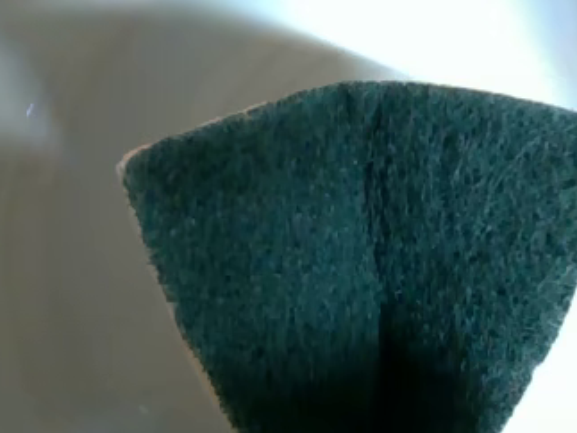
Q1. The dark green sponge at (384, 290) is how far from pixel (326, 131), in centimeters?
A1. 2.1 cm.

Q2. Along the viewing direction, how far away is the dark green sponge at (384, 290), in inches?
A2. 2.7 in.

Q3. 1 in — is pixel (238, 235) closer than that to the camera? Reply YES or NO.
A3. NO.

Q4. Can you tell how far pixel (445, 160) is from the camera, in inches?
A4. 2.7 in.

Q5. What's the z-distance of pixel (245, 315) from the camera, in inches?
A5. 2.8 in.

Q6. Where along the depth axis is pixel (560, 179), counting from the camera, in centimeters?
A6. 6.5 cm.

